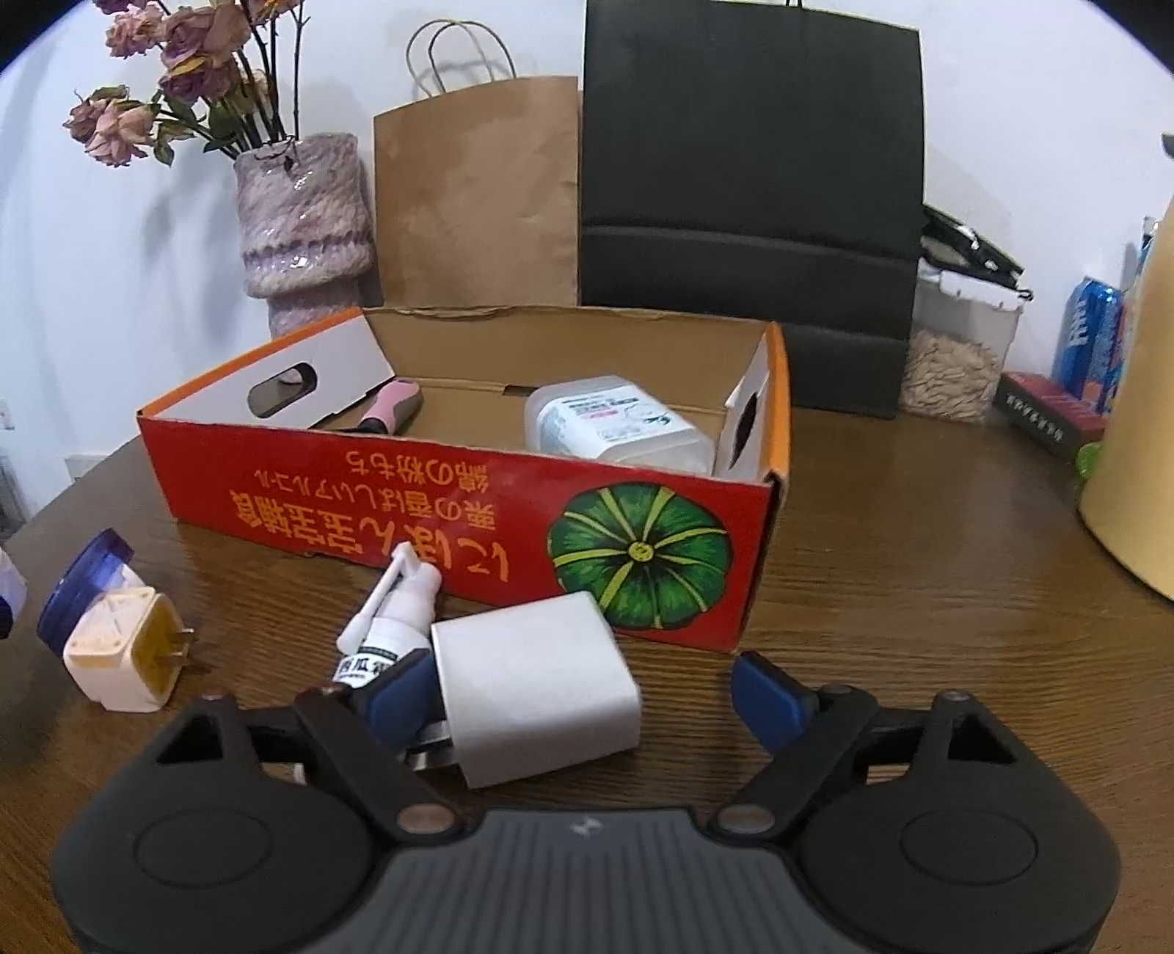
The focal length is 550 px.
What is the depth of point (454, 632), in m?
0.153
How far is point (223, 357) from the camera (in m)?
0.579
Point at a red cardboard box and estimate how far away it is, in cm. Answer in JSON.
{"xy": [515, 525], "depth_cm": 17.4}
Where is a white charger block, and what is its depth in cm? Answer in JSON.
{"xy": [540, 690], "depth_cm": 13.6}
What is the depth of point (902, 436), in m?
0.342
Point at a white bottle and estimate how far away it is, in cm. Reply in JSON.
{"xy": [596, 419], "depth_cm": 24.4}
